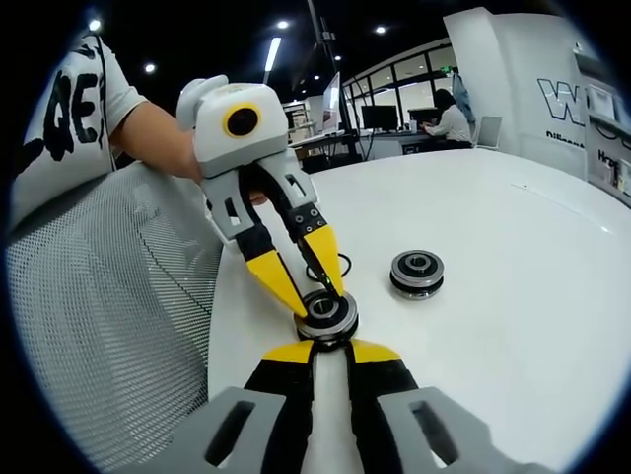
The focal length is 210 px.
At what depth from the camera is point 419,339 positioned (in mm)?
114

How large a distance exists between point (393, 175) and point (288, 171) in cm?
38.7

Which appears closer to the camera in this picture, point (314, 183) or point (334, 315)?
point (334, 315)

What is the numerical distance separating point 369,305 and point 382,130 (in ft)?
9.36

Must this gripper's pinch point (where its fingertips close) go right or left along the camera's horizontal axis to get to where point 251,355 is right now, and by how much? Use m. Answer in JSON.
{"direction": "left", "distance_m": 0.056}

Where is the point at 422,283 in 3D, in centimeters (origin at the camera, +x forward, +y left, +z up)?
(13.5, -6.8, -2.9)

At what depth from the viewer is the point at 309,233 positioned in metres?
0.14

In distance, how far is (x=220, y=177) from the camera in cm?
13.9

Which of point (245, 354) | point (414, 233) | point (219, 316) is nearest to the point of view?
point (245, 354)

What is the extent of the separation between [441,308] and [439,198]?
0.757 feet

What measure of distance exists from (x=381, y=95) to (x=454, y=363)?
486.3 centimetres

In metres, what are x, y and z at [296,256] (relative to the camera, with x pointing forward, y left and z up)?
(0.230, 0.033, -0.015)

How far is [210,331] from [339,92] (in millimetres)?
831

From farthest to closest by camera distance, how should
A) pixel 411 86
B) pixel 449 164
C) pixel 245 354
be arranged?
pixel 411 86, pixel 449 164, pixel 245 354

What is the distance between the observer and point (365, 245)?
223 mm

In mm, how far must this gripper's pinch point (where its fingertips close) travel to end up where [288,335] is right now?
34

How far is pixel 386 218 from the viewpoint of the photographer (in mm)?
270

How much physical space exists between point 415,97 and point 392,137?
2.12 m

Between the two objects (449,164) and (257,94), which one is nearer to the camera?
(257,94)

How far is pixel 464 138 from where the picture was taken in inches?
63.61

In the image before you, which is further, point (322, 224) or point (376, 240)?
point (376, 240)

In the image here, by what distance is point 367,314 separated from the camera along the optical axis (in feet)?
0.47

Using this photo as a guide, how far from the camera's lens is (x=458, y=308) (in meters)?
0.12

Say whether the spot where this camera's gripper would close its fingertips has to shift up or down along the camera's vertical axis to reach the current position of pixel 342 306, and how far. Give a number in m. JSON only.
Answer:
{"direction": "up", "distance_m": 0.021}

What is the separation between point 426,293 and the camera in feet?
0.45

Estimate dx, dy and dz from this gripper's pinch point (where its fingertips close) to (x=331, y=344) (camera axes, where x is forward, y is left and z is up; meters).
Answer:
(-0.008, 0.001, 0.000)

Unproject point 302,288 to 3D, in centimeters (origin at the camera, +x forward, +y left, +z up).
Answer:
(18.1, 2.1, -4.0)
